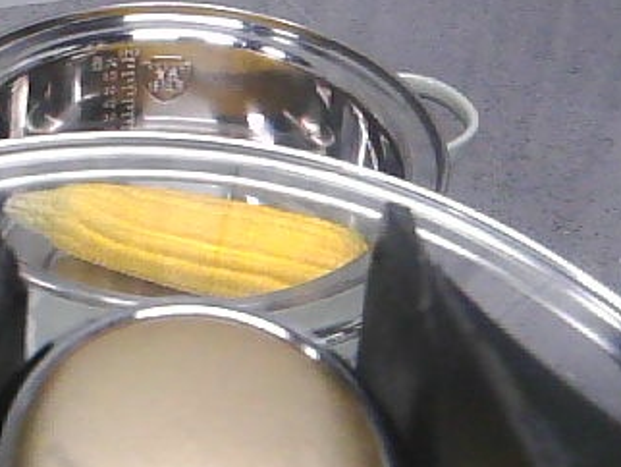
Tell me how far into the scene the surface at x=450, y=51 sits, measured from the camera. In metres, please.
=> 0.791
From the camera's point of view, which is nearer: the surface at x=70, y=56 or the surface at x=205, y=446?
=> surface at x=205, y=446
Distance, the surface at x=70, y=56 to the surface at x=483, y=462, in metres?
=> 0.431
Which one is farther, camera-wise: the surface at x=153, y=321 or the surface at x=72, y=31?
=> surface at x=72, y=31
